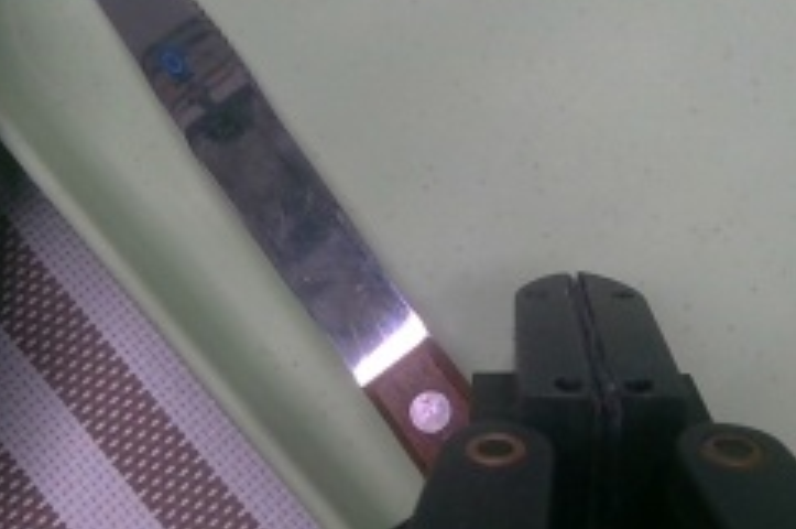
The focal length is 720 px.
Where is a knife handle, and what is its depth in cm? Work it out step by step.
Pixel: (417, 391)
Endpoints: (394, 430), (461, 377)
Apparent size = √((461 - 394)² + (430 - 377)²) = 85 px
True size ≈ 1.3 cm
Depth = focal length × true size / apparent size = 720 × 1.3 / 85 = 11.0 cm
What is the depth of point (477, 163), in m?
0.12
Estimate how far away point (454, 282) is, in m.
0.11
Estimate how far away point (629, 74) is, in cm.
12.1
